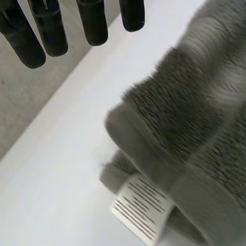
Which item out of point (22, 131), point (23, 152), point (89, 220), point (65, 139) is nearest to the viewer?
point (89, 220)

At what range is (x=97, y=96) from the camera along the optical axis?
43.9 centimetres

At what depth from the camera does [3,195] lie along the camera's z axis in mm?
457

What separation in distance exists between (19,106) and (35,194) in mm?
301

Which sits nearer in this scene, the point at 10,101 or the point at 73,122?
the point at 73,122

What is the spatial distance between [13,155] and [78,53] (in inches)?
10.74

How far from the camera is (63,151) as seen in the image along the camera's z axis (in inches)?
15.31

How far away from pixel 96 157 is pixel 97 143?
2.5 centimetres

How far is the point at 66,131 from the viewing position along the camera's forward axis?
434mm

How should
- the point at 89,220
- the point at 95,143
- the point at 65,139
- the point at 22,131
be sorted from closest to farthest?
the point at 89,220 < the point at 95,143 < the point at 65,139 < the point at 22,131

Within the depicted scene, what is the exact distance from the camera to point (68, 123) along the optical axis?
1.475 feet

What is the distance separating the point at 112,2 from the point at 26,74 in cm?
27.1

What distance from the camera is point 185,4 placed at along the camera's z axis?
41.6cm

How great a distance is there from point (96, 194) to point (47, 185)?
0.365 feet

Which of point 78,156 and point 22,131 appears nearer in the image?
point 78,156

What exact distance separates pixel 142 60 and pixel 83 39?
0.295 meters

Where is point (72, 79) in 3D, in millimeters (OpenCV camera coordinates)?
(-111, -95, 606)

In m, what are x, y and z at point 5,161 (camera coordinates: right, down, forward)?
(-0.248, 0.081, 0.587)

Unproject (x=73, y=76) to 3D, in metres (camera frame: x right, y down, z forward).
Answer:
(-0.109, -0.102, 0.613)

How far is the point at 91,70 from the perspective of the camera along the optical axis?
1.793ft

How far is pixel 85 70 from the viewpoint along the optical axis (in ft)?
1.883

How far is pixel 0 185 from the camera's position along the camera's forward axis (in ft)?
1.637
